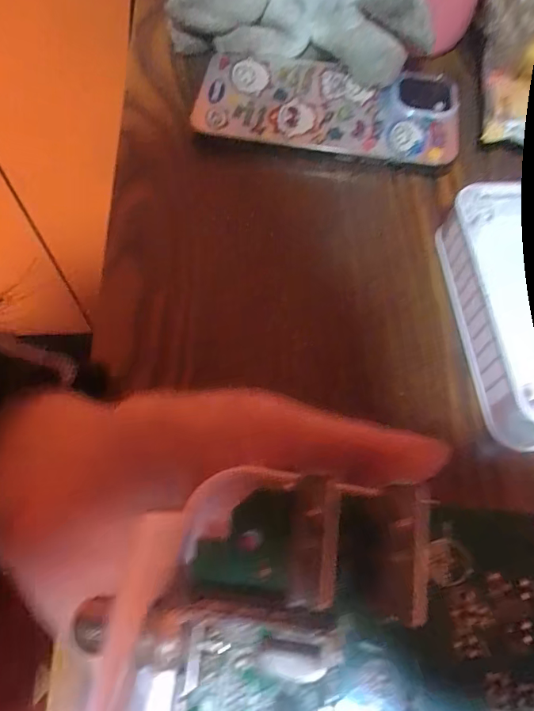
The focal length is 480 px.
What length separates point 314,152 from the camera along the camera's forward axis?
10.00 inches

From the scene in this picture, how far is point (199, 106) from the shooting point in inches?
10.19

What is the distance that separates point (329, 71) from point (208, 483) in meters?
0.259

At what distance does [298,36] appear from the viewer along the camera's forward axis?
0.891ft

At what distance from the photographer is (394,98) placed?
0.264 m

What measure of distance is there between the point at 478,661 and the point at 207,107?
266mm

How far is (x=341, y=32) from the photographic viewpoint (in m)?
0.266

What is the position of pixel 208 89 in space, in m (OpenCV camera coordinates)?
(-0.032, -0.146, 0.264)

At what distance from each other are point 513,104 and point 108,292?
0.232m

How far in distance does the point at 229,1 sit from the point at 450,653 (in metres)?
0.298

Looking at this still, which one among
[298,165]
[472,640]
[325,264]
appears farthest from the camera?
[298,165]

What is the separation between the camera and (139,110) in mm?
272

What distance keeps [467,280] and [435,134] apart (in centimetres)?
9.4

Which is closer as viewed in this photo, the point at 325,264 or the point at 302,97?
the point at 325,264

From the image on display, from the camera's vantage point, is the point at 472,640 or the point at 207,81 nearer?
the point at 472,640

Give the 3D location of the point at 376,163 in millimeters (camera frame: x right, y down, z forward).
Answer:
(58, -101, 253)

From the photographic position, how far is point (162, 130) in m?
0.263

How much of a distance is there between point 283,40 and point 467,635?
0.297m

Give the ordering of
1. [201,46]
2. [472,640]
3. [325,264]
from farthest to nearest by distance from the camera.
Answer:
[201,46], [325,264], [472,640]

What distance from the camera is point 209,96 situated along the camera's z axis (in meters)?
0.262

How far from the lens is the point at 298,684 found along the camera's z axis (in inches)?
2.90

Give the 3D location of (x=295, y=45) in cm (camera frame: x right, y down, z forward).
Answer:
(1.6, -17.6, 27.3)
